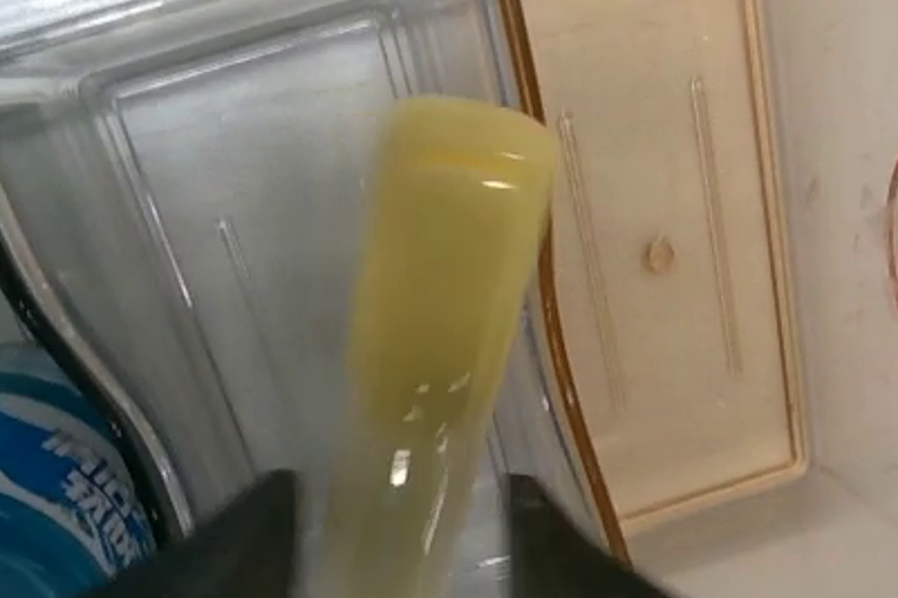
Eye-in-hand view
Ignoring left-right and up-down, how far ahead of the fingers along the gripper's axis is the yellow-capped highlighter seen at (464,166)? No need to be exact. Close to 2 centimetres.
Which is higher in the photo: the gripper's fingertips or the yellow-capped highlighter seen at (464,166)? In the photo, the yellow-capped highlighter seen at (464,166) appears higher than the gripper's fingertips.
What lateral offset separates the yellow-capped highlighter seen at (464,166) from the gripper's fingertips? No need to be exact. Probably 1 centimetre to the right.
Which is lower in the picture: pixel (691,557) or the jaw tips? Pixel (691,557) is lower in the picture.
